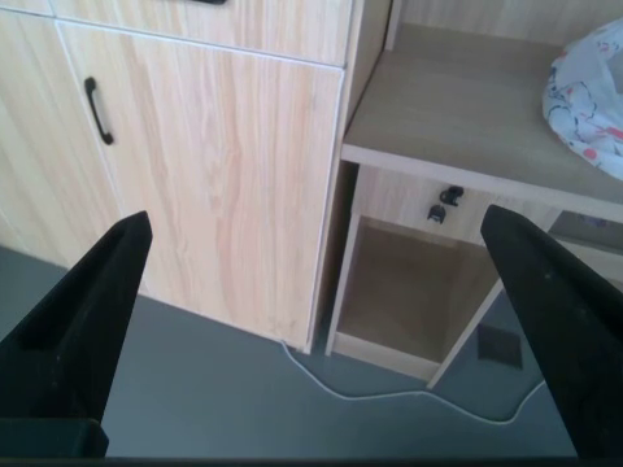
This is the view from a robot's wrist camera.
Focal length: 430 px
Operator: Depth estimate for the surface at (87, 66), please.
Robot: 638 mm
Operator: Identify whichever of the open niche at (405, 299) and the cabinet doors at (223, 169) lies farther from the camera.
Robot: the open niche
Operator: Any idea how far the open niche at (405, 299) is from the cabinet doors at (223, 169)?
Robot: 618 mm
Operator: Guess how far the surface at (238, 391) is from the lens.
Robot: 1028 mm
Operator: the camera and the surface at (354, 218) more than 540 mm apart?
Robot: yes
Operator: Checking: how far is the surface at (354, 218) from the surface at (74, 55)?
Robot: 514 mm
